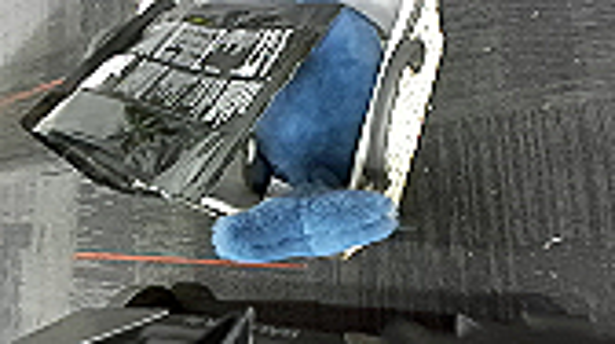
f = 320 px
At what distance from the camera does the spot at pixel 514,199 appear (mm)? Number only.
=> 373
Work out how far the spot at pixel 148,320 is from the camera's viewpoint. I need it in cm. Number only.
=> 39.1
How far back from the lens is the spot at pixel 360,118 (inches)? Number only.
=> 14.0
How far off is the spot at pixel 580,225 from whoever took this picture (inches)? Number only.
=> 13.5
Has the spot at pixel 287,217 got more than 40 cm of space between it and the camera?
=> no
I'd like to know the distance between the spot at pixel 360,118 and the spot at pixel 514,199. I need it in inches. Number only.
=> 8.1
